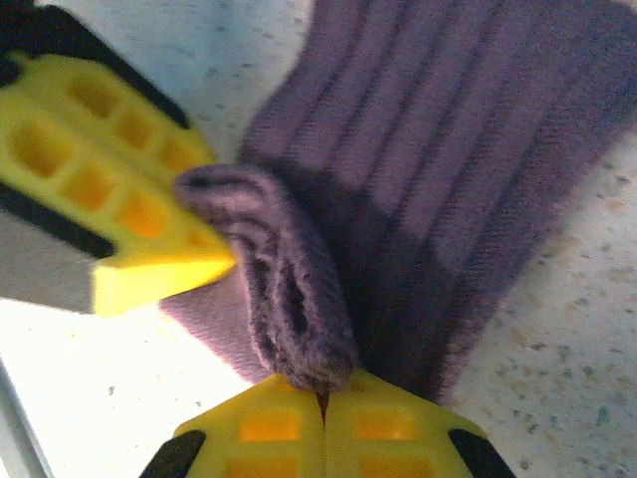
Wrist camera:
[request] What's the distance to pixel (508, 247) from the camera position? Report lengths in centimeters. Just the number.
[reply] 8.8
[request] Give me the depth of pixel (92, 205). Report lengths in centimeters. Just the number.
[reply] 8.3
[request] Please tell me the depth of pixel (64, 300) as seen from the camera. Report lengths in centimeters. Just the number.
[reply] 9.8
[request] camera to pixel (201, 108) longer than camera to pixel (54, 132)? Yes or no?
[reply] yes
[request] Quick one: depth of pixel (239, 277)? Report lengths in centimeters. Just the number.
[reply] 10.9
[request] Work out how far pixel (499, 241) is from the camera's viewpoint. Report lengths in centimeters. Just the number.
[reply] 8.8
